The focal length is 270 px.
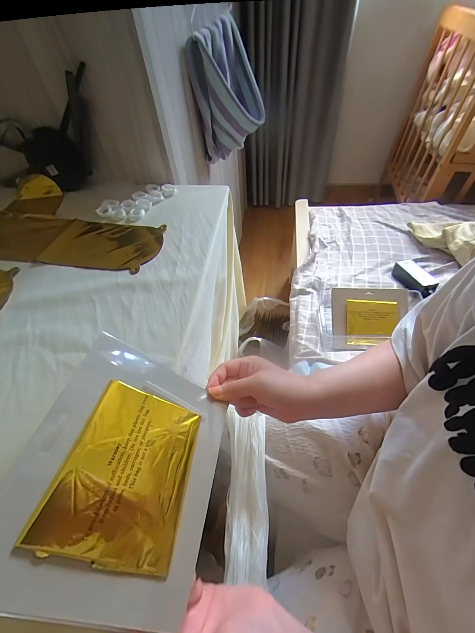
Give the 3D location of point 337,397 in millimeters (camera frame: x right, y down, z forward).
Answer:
(127, 103, 349)

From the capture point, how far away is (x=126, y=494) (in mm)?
225

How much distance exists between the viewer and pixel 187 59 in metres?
0.63

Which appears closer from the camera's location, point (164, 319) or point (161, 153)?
point (164, 319)

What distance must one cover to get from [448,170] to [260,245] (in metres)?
0.93

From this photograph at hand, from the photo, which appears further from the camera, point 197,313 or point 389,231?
point 389,231

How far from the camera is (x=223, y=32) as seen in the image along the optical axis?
25.99 inches

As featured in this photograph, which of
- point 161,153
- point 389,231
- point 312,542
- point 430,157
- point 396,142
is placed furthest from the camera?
point 396,142

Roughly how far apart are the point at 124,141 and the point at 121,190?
94 mm

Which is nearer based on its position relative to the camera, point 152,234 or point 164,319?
point 164,319

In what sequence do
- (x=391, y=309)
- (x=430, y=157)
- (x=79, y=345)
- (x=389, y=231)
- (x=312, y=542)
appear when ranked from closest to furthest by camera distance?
1. (x=79, y=345)
2. (x=312, y=542)
3. (x=391, y=309)
4. (x=389, y=231)
5. (x=430, y=157)

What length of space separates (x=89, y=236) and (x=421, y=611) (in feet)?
2.14

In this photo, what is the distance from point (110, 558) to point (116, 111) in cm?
64.1

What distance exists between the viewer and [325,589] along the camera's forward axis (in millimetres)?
355

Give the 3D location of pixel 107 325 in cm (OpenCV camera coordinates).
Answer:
(-17.2, 1.2, 36.2)

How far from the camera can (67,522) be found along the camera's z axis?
19.7 cm

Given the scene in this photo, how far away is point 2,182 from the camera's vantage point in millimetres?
627

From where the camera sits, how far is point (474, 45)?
113.4cm

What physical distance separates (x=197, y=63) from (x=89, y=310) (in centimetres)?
64.9

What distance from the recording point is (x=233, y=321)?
836 mm

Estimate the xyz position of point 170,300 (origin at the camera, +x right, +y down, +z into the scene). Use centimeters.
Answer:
(-9.4, -2.2, 38.5)

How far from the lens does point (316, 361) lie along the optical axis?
66.9 cm

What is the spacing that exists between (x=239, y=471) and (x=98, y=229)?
0.50 meters
